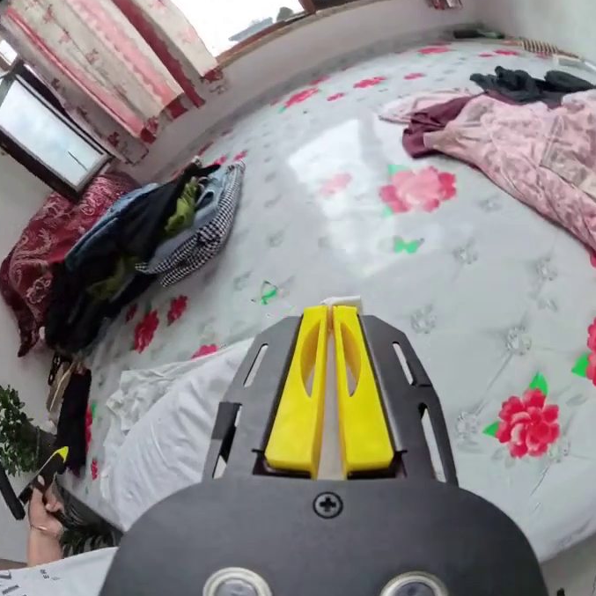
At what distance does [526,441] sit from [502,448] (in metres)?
0.029

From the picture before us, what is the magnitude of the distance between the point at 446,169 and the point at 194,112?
1.521 m

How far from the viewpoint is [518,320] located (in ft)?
0.715

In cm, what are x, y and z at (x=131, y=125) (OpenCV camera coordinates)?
(-102.4, -105.0, 110.9)

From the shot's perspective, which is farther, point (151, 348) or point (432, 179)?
point (151, 348)

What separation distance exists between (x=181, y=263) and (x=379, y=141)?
1.901ft

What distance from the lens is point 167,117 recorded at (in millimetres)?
1166

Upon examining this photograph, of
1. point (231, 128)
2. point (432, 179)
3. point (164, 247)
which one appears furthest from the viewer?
point (231, 128)

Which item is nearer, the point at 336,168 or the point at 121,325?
the point at 336,168

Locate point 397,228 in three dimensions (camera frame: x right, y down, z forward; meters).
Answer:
(0.157, -0.113, 0.367)

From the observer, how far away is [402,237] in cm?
35.5

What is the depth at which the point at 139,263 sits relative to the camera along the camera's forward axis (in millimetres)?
570

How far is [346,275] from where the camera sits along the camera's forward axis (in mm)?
372

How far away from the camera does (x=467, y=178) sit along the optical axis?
1.135 ft

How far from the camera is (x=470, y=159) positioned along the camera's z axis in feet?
1.136

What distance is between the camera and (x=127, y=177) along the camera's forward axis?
1.424m

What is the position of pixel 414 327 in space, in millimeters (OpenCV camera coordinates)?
(143, 35, 282)

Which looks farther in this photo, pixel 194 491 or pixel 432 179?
pixel 432 179

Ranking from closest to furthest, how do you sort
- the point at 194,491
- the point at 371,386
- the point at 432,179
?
the point at 194,491 → the point at 371,386 → the point at 432,179

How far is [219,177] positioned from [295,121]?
450mm

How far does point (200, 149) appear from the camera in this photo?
129.4cm

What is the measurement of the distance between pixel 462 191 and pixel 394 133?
0.281m

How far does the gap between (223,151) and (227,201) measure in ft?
2.101
